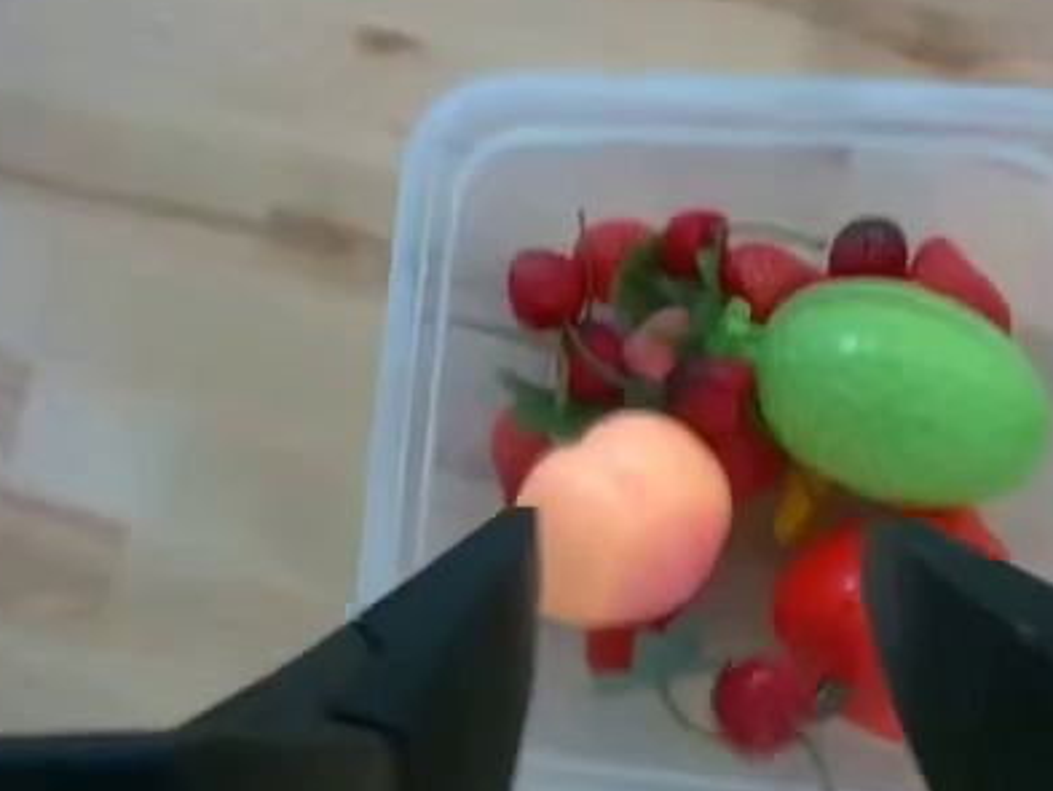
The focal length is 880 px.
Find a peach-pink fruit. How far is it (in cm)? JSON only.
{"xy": [625, 518], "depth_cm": 20.3}
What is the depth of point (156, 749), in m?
0.034
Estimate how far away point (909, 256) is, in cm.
26.0
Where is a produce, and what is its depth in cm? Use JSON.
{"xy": [898, 398], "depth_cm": 19.9}
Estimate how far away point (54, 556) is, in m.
0.283
